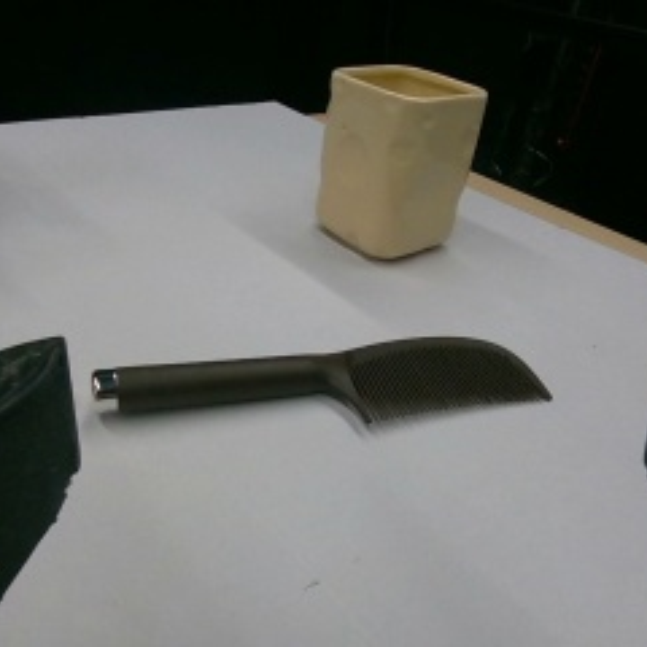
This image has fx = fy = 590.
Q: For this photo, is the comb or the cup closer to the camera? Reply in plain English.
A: Of the two, the comb and the cup, the one nearest the camera is the comb.
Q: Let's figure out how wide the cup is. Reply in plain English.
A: The cup has a width of 9.7 cm.
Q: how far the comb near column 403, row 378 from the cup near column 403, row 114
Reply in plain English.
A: From the comb near column 403, row 378 to the cup near column 403, row 114 it is 15.8 cm.
